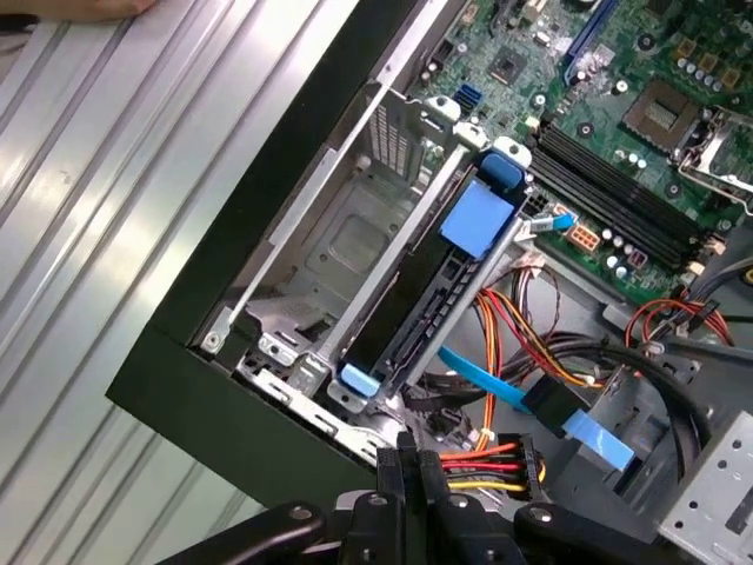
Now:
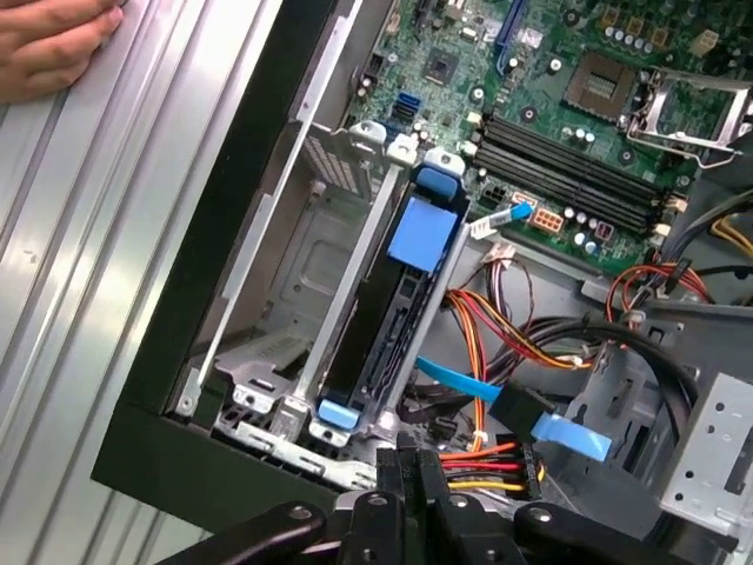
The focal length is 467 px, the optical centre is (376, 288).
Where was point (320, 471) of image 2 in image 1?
[333, 432]
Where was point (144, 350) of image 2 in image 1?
[183, 278]
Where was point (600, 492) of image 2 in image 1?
[587, 512]
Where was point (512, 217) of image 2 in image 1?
[553, 226]
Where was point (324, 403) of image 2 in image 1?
[347, 366]
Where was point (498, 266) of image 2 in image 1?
[526, 273]
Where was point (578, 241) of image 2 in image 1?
[610, 264]
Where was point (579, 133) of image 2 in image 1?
[632, 158]
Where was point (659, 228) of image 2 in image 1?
[693, 266]
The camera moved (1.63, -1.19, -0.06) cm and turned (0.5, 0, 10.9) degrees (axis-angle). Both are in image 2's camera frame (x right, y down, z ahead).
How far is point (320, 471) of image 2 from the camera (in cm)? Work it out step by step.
In image 1: (333, 432)
Lens distortion: small
Without the rotation = (333, 432) rotated by (-0.5, 0, -10.9) degrees = (361, 442)
Disparity in x = 361 - 320 = 41 px
Pixels from centre = 361 - 376 = -15 px
Depth = (focal length × move right - pixels from centre × move ahead) / disparity = (467 × 1.63 - (-15) × (-0.06)) / 41 = (761.21 - 0.9) / 41 = 760.31 / 41 = 18.5 cm
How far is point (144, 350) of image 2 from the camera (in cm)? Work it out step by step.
In image 1: (183, 278)
Lens distortion: small
Without the rotation = (183, 278) rotated by (-0.5, 0, -10.9) degrees = (185, 319)
Disparity in x = 185 - 144 = 41 px
Pixels from centre = 185 - 376 = -191 px
Depth = (focal length × move right - pixels from centre × move ahead) / disparity = (467 × 1.63 - (-191) × (-0.06)) / 41 = (761.21 - 11.46) / 41 = 749.75 / 41 = 18.3 cm
